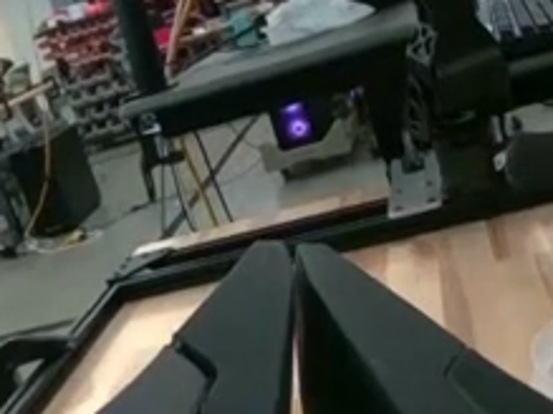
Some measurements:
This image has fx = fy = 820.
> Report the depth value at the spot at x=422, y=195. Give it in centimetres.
80.7 centimetres.
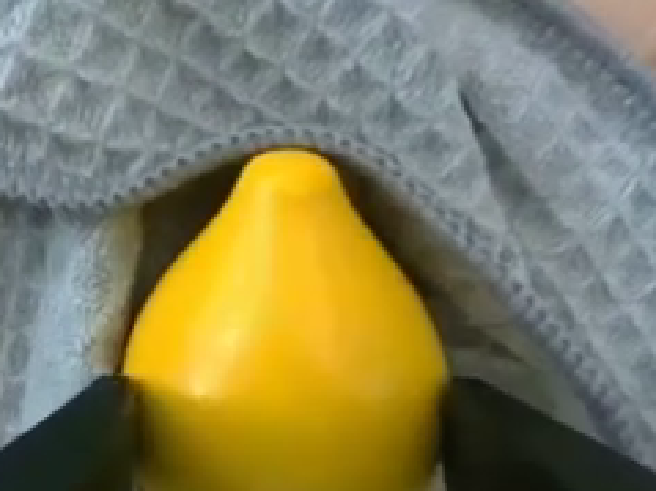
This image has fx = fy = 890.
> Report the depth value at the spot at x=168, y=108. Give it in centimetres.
10.6 centimetres.
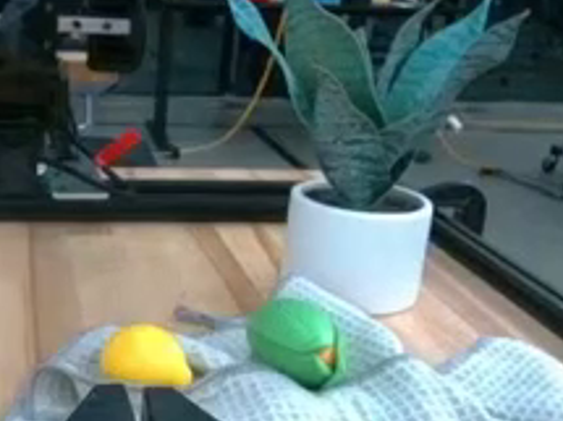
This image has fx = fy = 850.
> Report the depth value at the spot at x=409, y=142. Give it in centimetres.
61.3 centimetres.
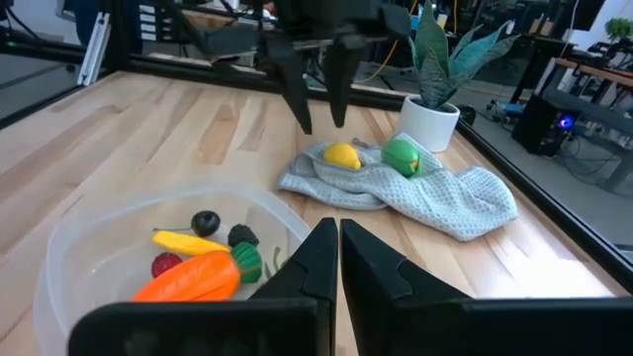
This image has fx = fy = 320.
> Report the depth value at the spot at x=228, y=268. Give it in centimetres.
21.2 centimetres.
